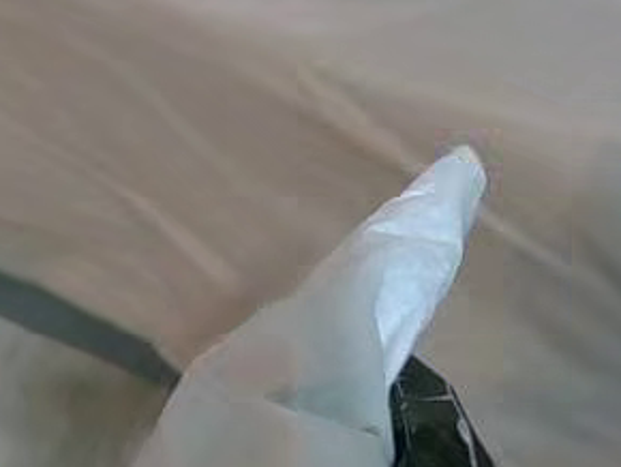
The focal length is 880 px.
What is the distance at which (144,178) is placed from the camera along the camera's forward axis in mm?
306

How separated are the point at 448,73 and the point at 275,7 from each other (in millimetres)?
47

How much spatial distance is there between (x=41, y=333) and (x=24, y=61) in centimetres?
40.0

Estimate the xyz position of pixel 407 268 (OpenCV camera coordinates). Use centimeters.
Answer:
(1.1, 0.4, 10.1)

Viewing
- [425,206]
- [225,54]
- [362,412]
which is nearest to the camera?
[362,412]

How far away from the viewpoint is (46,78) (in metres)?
0.283

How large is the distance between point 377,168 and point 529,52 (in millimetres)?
57

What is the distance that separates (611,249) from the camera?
0.786ft

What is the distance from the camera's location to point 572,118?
0.216m

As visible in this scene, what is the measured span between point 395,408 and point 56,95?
23.3cm

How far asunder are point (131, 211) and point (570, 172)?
0.166 m

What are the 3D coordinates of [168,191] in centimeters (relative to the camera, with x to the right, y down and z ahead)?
(-4.9, -1.5, 30.5)

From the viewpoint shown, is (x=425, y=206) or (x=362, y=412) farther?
(x=425, y=206)

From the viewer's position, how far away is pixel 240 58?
24.2 centimetres

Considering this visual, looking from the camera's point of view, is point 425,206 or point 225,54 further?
point 225,54

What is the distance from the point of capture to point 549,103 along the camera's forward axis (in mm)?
216

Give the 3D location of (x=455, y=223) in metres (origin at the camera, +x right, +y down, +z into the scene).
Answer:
(0.019, -0.001, 0.114)

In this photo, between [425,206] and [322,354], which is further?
[425,206]

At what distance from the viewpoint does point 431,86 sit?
0.738ft

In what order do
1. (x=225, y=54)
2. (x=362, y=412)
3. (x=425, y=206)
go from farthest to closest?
(x=225, y=54), (x=425, y=206), (x=362, y=412)

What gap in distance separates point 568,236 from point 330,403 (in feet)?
0.590

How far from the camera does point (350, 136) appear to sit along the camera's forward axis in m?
0.247

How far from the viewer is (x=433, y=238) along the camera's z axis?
0.109m
